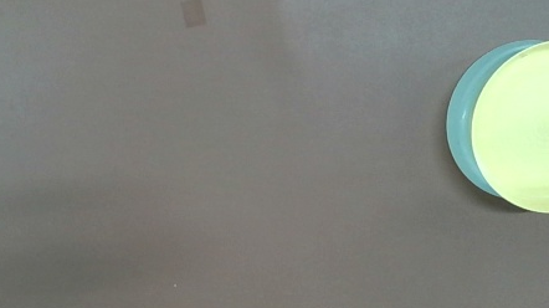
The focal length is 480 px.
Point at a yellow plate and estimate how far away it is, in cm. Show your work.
Location: (535, 123)
Edge pixels: (536, 45), (536, 210)
Apparent span = 210 - 45 = 165 px
Real span ~ 18.2 cm
Distance from the camera = focal length * real span / apparent span = 480 * 18.2 / 165 = 52.9 cm
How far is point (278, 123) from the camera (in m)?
0.548
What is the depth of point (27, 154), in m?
0.560
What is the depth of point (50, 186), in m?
0.563
